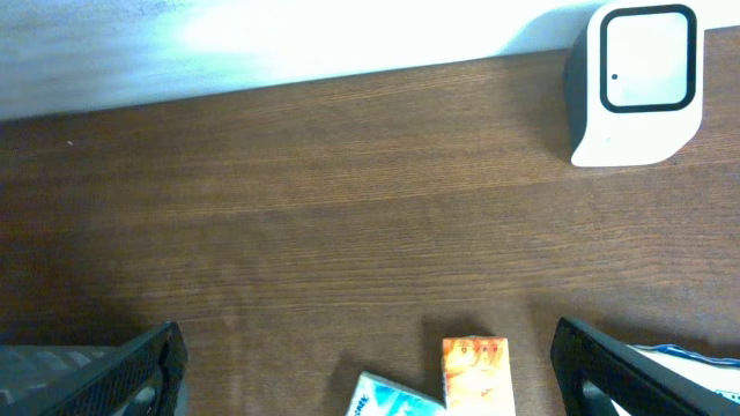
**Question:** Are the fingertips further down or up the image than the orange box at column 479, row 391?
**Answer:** Up

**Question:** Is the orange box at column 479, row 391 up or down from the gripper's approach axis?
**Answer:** Down

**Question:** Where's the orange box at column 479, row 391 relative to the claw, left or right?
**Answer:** Right

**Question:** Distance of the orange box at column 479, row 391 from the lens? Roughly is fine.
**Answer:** ~30 cm

